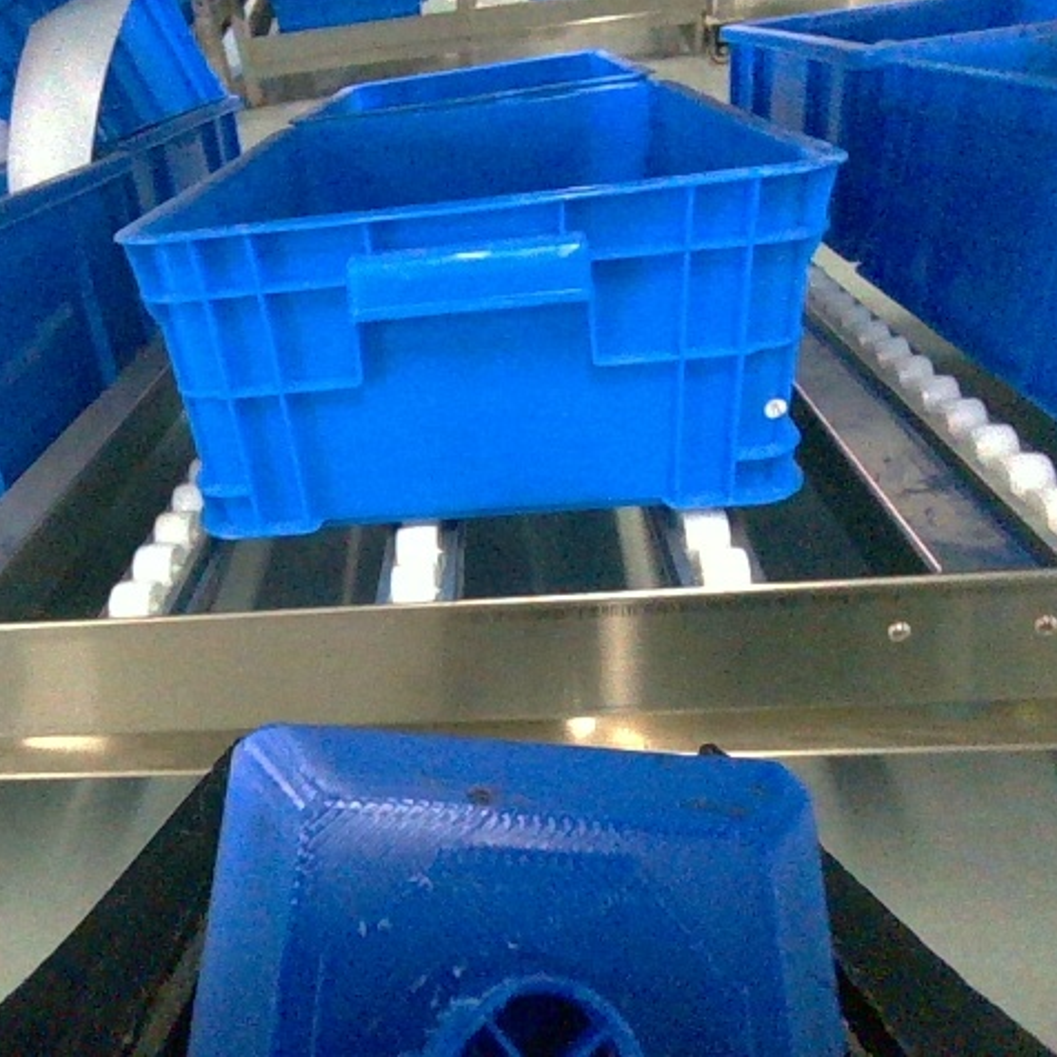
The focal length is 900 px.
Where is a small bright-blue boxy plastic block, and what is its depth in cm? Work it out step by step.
Location: (509, 902)
Opposite edges: (212, 891), (824, 891)
Span in pixels = 824 − 212 = 612 px
True span ≈ 4.5 cm
Depth = focal length × true span / span in pixels = 900 × 4.5 / 612 = 6.6 cm
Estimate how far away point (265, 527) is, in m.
0.47
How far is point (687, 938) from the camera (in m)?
0.06
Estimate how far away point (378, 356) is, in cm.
41.6
